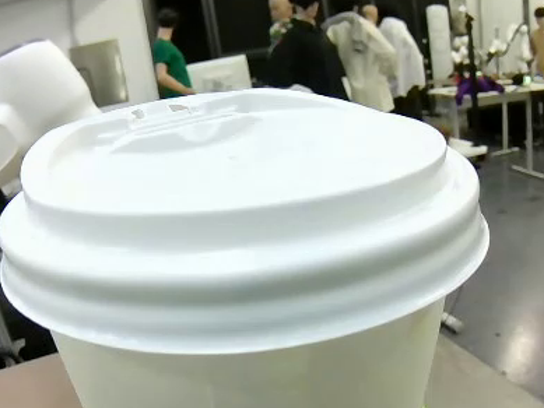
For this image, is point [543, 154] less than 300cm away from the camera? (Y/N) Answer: N
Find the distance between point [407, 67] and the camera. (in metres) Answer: 4.405m
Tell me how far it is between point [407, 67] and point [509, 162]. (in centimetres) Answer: 156.9cm
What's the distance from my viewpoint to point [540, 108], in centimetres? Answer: 513.4cm
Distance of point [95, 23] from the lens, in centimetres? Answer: 563.6cm
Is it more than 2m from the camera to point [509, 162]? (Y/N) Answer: Y
